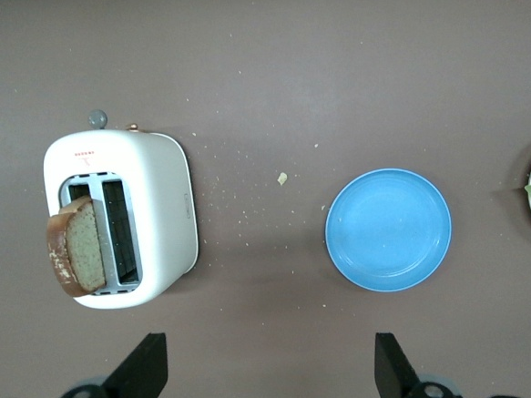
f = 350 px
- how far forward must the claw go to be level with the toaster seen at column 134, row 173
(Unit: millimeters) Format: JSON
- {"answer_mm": 258}
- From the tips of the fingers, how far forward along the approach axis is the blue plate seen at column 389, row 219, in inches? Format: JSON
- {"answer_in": 16.1}
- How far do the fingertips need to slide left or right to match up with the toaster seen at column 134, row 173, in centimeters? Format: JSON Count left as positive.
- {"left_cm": 17.9}
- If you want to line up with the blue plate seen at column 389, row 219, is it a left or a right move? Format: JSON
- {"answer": "right"}
